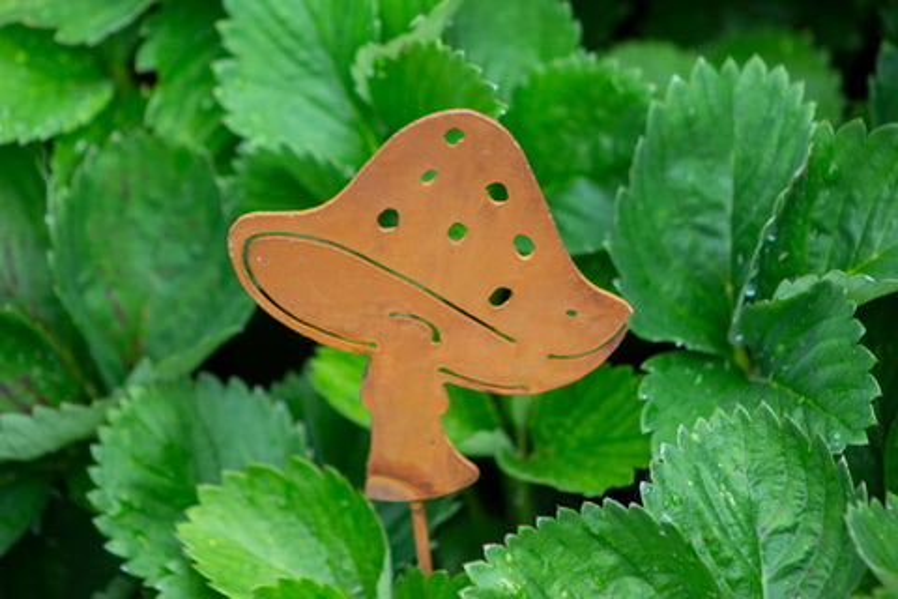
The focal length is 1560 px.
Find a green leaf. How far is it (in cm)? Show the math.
Location: (706, 199)
Endpoints: (657, 337), (754, 60)
Size in the image = √((754 − 657)² + (337 − 60)²) = 293 px
True size ≈ 8.3 cm
Distance = focal length × true size / size in the image = 1560 × 8.3 / 293 = 44.2 cm
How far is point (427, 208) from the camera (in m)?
0.38
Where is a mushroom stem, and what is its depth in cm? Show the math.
Location: (410, 433)
Endpoints: (390, 354), (425, 498)
Size in the image = √((425 − 390)² + (498 − 354)²) = 148 px
True size ≈ 3.9 cm
Distance = focal length × true size / size in the image = 1560 × 3.9 / 148 = 41.1 cm
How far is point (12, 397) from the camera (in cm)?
48.9
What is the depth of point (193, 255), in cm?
49.8
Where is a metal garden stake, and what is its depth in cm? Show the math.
Location: (433, 291)
Endpoints: (384, 145), (477, 474)
Size in the image = √((477 − 384)² + (474 − 145)²) = 342 px
True size ≈ 8.6 cm
Distance = focal length × true size / size in the image = 1560 × 8.6 / 342 = 39.2 cm
